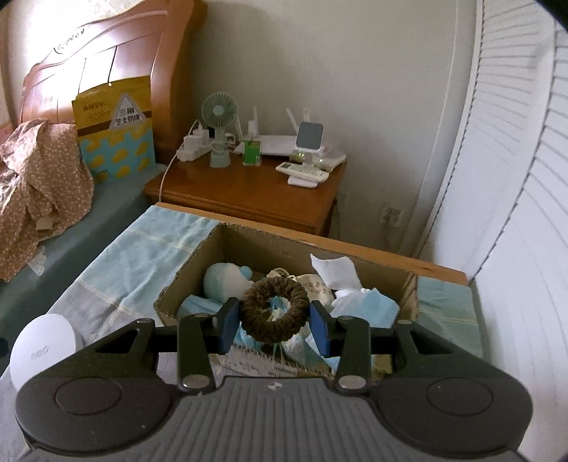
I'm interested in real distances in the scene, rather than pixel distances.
Measured point to point, pixel (x=232, y=37) and pixel (x=346, y=195) are 69 centimeters apart.
The picture puts pixel (x=346, y=195) at a depth of 90 centimeters.
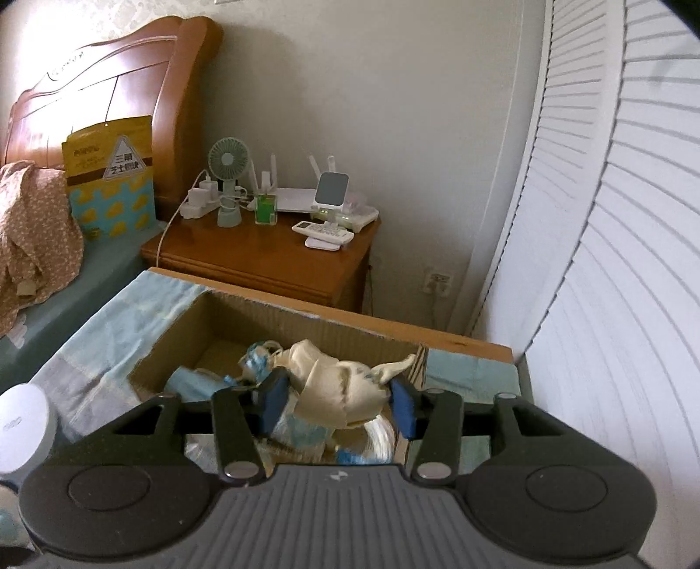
Measured point to point, pixel (x=573, y=161) and pixel (x=580, y=287) are 24 centimeters apart.
The picture puts pixel (x=549, y=212) at a depth of 47 centimeters.
